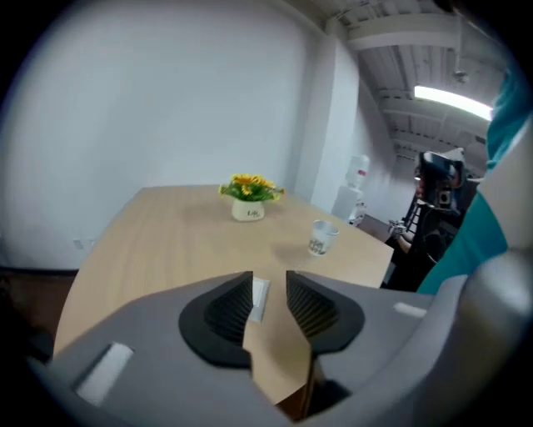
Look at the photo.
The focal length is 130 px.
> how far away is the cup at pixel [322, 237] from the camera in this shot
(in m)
About 0.310 m.
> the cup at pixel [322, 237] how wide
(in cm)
About 6.6 cm.
